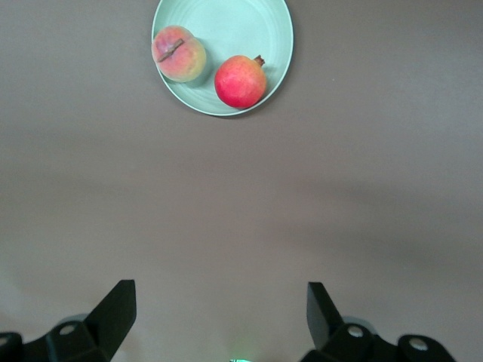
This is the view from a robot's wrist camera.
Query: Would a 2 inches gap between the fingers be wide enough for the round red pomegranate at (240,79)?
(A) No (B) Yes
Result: A
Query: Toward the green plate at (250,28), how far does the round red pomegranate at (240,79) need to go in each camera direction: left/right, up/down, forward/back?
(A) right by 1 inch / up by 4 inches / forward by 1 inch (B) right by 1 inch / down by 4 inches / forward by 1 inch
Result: A
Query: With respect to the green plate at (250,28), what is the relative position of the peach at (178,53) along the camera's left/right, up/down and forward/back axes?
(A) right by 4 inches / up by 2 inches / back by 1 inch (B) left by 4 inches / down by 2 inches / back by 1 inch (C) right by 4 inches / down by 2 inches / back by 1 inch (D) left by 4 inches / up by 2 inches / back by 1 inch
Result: B
